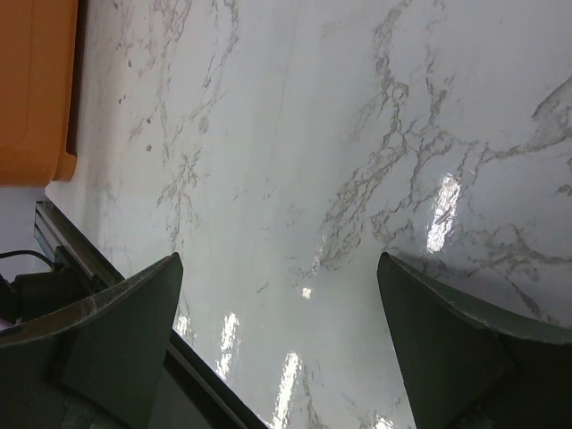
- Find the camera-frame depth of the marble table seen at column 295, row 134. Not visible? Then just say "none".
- Looks like 19.2 cm.
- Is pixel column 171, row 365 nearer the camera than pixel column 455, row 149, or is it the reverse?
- Pixel column 455, row 149 is nearer.
